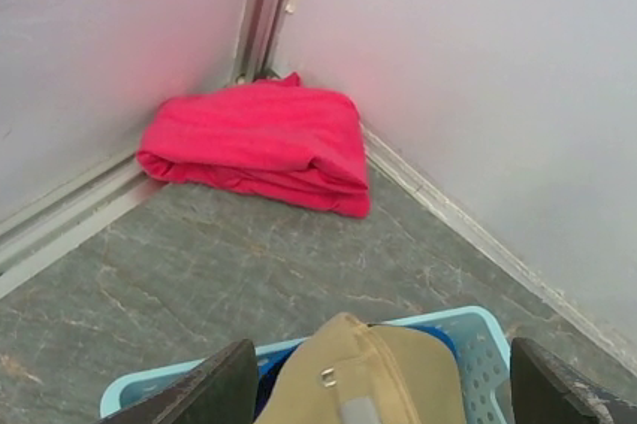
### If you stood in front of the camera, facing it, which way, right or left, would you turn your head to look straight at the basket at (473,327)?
Left.

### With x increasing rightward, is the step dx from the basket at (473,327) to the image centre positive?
No.

